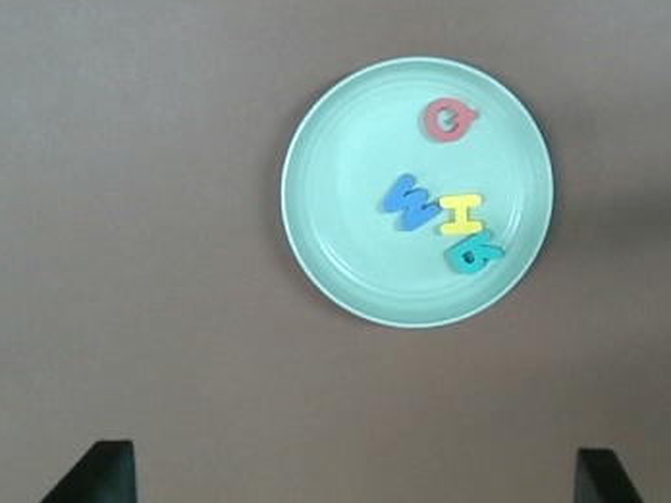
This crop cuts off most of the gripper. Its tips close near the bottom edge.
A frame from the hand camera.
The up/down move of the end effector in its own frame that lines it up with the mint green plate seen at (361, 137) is 3.0 inches up.
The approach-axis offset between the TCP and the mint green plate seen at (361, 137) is 15.7 inches.
